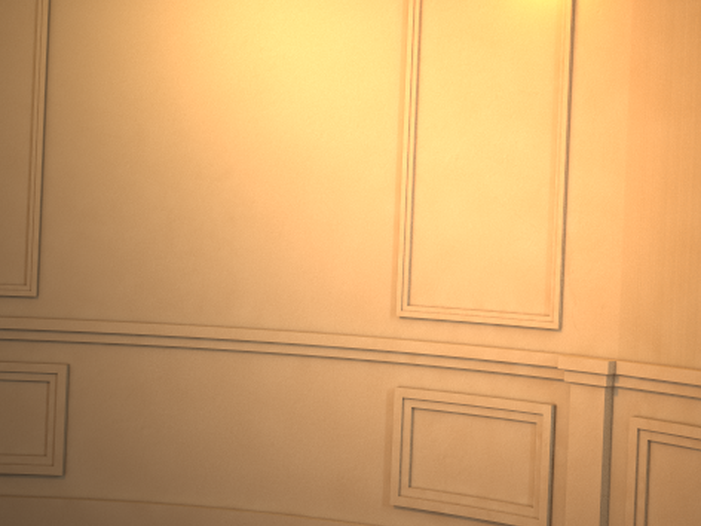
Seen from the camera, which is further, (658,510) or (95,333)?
(95,333)

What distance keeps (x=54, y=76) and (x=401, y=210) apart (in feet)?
5.12

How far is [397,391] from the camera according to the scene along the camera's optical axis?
196 inches

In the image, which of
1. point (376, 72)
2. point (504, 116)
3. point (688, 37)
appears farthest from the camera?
point (376, 72)

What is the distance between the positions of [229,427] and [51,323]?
826mm

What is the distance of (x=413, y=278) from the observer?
4.97 meters

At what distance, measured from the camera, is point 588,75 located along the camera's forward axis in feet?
14.8

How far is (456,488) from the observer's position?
4.86m

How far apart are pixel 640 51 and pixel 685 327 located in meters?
0.94

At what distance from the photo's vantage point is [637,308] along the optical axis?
4327 mm

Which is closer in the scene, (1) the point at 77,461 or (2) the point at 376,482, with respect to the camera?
(2) the point at 376,482

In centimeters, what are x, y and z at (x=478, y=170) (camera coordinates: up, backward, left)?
(34, -481, -47)

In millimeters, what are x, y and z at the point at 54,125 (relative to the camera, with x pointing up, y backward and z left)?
(553, -5486, 1174)

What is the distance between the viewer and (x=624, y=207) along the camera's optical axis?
4373 millimetres

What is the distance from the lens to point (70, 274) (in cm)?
549

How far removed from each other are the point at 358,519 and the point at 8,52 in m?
2.33

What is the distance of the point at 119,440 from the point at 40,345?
496 mm

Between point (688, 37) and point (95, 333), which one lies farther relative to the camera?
point (95, 333)

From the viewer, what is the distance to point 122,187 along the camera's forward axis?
17.9ft

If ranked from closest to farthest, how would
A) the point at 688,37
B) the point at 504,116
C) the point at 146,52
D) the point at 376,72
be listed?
the point at 688,37, the point at 504,116, the point at 376,72, the point at 146,52

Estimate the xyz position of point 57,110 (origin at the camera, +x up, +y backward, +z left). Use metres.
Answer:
(0.61, -5.48, 1.16)

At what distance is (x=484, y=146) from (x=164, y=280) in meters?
1.46

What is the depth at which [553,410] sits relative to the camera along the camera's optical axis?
180 inches
